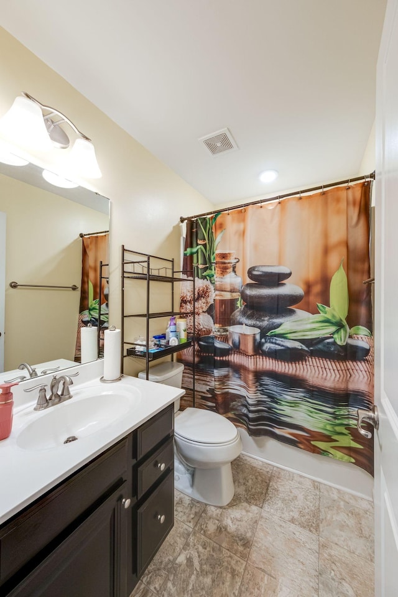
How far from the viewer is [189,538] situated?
3.90 ft

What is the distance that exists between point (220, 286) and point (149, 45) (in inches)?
55.4

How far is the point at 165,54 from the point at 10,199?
98 centimetres

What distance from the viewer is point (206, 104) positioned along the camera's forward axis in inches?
50.1

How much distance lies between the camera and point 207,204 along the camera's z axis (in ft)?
8.12

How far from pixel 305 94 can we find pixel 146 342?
5.54 feet

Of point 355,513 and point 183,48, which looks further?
point 355,513

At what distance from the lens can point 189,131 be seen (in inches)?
58.0

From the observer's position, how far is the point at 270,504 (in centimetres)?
139

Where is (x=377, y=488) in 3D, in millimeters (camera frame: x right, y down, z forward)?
(567, 603, 695)

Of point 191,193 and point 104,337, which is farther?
point 191,193

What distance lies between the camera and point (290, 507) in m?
1.37

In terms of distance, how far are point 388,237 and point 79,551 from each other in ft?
4.09

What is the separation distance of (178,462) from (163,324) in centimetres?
101

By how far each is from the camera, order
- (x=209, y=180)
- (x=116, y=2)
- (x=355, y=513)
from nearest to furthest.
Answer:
(x=116, y=2)
(x=355, y=513)
(x=209, y=180)

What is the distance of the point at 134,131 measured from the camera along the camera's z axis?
4.88 ft

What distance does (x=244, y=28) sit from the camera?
0.93 meters

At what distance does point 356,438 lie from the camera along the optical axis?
144 cm

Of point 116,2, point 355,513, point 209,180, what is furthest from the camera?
point 209,180

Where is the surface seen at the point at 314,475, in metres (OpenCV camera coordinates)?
(0.83, 1.28, 1.58)

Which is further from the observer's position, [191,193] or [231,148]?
[191,193]

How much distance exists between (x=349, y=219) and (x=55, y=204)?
1.74 m

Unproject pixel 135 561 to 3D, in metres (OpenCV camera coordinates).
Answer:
(-0.25, 1.04, 0.87)
